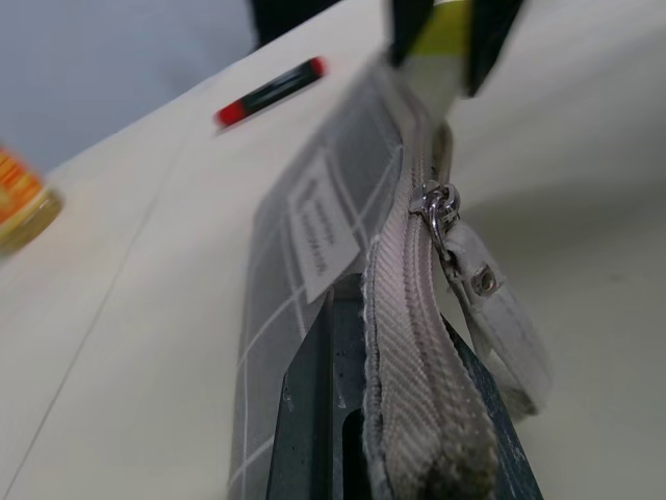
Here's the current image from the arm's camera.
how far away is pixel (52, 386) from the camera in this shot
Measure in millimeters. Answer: 245 millimeters.
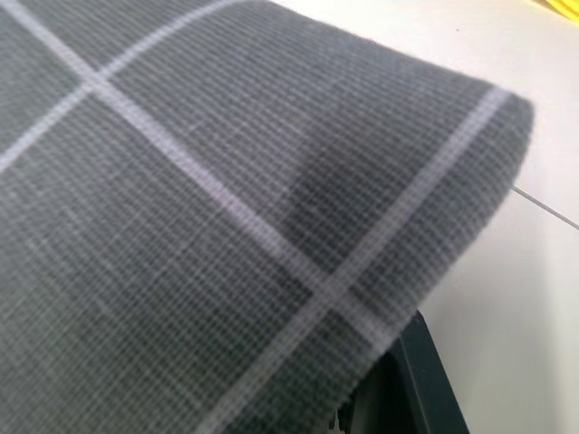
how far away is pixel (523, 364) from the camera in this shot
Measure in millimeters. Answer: 104 millimeters.
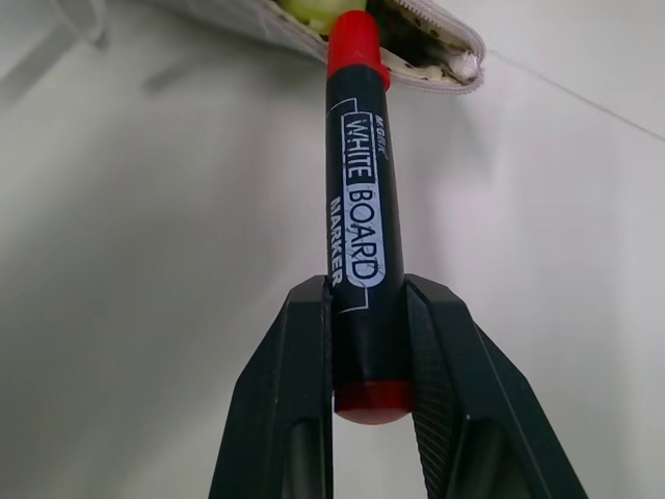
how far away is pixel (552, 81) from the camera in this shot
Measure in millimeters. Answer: 261 millimeters.
